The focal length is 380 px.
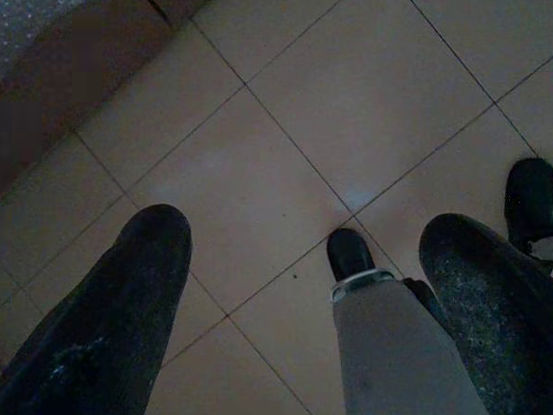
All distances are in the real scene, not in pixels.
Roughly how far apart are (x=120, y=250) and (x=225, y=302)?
64.1cm

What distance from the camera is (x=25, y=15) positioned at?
0.353m

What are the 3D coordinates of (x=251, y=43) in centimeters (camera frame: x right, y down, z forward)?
(-4.2, -27.9, 63.9)

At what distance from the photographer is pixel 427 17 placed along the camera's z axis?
1.978 feet

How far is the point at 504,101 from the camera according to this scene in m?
0.606

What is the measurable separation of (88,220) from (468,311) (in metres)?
0.732

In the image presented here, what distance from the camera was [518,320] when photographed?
6.5 centimetres

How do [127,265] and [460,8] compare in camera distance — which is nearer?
[127,265]

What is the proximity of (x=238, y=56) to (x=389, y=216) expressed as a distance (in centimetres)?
38.0

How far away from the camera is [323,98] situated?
2.096 feet

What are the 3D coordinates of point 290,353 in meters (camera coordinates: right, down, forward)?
(0.025, 0.269, 0.692)

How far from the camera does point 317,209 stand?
65.2 cm

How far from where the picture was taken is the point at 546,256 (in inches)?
21.44

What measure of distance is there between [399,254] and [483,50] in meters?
0.363

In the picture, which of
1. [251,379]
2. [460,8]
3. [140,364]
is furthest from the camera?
[251,379]

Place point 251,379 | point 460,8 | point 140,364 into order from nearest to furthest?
1. point 140,364
2. point 460,8
3. point 251,379

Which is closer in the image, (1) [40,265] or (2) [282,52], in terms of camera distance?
(2) [282,52]

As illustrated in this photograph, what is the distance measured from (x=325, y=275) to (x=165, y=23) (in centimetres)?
48.2

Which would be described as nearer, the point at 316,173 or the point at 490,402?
the point at 490,402

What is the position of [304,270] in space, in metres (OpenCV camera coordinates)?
(0.051, 0.112, 0.670)

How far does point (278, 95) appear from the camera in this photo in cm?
64.8

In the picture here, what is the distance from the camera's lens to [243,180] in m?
0.664

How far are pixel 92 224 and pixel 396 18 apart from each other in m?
0.642
